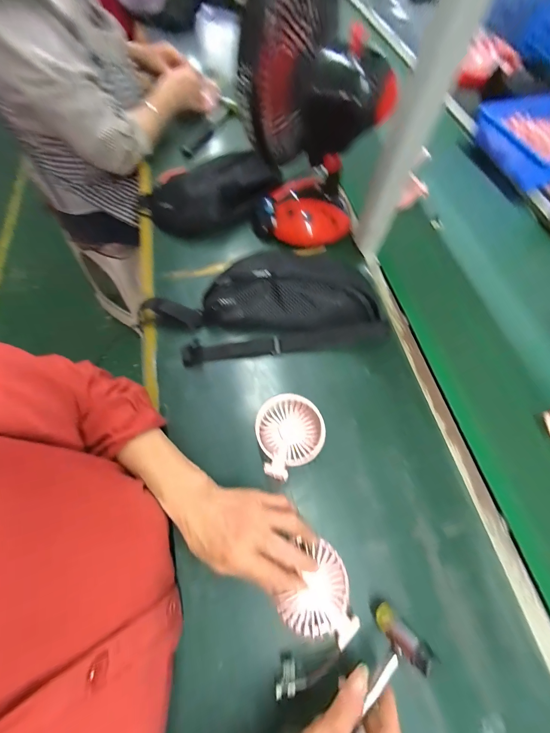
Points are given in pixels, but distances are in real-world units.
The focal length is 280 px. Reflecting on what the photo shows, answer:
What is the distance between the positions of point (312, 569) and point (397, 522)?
126mm

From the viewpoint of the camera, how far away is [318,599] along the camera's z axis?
11.66 inches

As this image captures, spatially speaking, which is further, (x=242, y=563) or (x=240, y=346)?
(x=240, y=346)

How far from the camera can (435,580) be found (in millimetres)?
329

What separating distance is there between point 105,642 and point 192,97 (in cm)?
96.9

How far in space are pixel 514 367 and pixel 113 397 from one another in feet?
2.62

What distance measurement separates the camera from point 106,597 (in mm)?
216

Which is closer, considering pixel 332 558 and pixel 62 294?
pixel 332 558

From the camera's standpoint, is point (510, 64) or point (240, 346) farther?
point (510, 64)

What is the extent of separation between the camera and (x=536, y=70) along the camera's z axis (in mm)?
696

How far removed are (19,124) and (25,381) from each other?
71.0 centimetres

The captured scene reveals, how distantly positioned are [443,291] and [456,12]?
1.489ft

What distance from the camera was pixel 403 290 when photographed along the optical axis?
2.119 ft

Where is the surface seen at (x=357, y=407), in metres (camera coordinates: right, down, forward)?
(0.124, 0.063, 0.430)

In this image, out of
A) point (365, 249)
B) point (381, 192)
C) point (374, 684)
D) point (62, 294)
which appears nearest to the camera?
point (374, 684)

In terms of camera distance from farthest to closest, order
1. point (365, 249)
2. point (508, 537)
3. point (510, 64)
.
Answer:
1. point (510, 64)
2. point (365, 249)
3. point (508, 537)

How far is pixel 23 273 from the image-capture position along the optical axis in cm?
139.5

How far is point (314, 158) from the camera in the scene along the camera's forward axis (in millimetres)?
498

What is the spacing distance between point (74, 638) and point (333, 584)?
235mm

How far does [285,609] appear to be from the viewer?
295mm

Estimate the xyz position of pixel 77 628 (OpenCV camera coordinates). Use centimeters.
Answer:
(-13.4, 17.8, 19.0)

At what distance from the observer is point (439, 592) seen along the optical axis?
1.066 ft

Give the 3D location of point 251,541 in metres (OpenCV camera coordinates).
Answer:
(-0.024, 0.177, 0.286)
